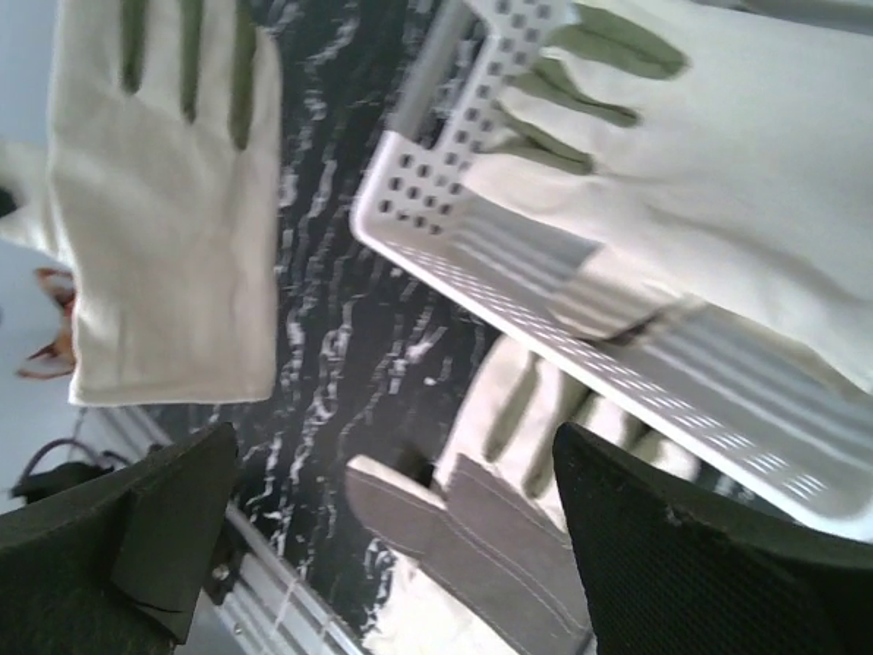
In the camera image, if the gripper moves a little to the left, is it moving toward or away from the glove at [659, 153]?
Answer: away from
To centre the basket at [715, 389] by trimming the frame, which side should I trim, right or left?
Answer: left
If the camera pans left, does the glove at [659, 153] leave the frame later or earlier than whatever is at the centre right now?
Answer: earlier
